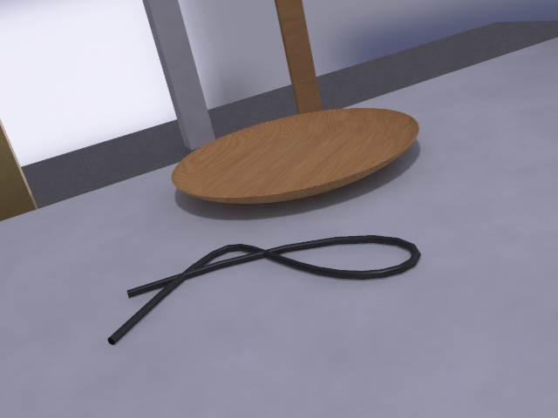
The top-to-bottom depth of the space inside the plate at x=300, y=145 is 0.6 in.
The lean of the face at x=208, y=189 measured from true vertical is 88°.
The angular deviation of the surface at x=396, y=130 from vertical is 61°.
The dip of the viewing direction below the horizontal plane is 23°.
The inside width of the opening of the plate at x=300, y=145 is 9.2 in.
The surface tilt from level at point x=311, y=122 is 32°.
